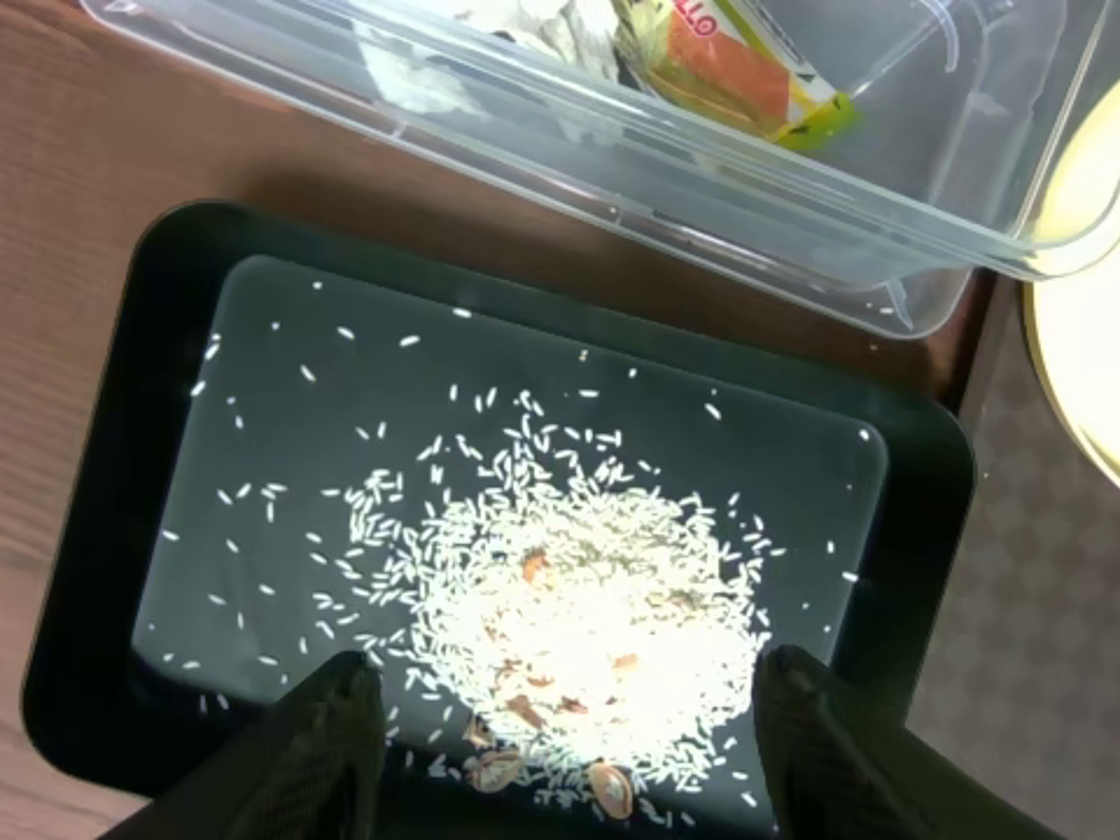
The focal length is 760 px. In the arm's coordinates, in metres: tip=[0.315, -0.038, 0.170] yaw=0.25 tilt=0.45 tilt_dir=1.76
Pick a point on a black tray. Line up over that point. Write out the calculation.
Black tray: at (117, 726)
Going straight down, the gripper lands at: (542, 512)
Offset right in the image ~ -0.147 m
Offset up in the image ~ -0.076 m
Image right, in the arm's axes = (cos(yaw), sin(yaw)) = (cos(0.25), sin(0.25)) = (0.969, 0.247)
Image up, in the arm's axes = (-sin(yaw), cos(yaw)) = (-0.247, 0.969)
Move = offset right * image right + offset up * image up = -0.147 * (0.969, 0.247) + (-0.076) * (-0.247, 0.969) = (-0.124, -0.110) m
Goal = tip + move = (0.315, -0.038) + (-0.124, -0.110) = (0.191, -0.148) m
Length of the move = sqrt((-0.124)**2 + (-0.110)**2) = 0.166 m
Lined up to begin with (within 0.02 m)? 0.166 >= 0.02, so no
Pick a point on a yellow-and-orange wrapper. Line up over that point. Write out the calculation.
Yellow-and-orange wrapper: at (708, 54)
Going straight down, the gripper lands at: (542, 512)
Offset right in the image ~ 0.053 m
Offset up in the image ~ 0.156 m
Image right, in the arm's axes = (cos(yaw), sin(yaw)) = (cos(0.25), sin(0.25)) = (0.969, 0.247)
Image up, in the arm's axes = (-sin(yaw), cos(yaw)) = (-0.247, 0.969)
Move = offset right * image right + offset up * image up = 0.053 * (0.969, 0.247) + 0.156 * (-0.247, 0.969) = (0.013, 0.164) m
Goal = tip + move = (0.315, -0.038) + (0.013, 0.164) = (0.328, 0.126) m
Length of the move = sqrt(0.013**2 + 0.164**2) = 0.165 m
Lined up to begin with (within 0.02 m)? 0.165 >= 0.02, so no
